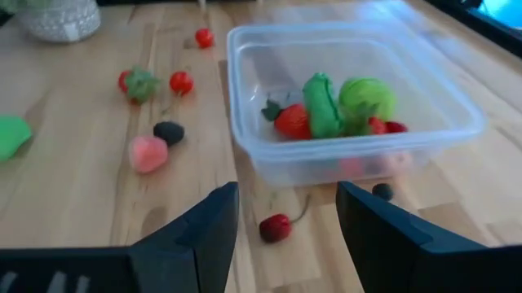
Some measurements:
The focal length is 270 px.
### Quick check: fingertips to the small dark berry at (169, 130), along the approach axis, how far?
12.6 centimetres

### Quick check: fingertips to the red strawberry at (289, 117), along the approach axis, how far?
12.9 centimetres

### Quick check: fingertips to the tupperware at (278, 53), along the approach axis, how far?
19.8 centimetres

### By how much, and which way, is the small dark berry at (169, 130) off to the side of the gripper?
Left by 9.6 centimetres

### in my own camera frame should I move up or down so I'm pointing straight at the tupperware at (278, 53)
Up

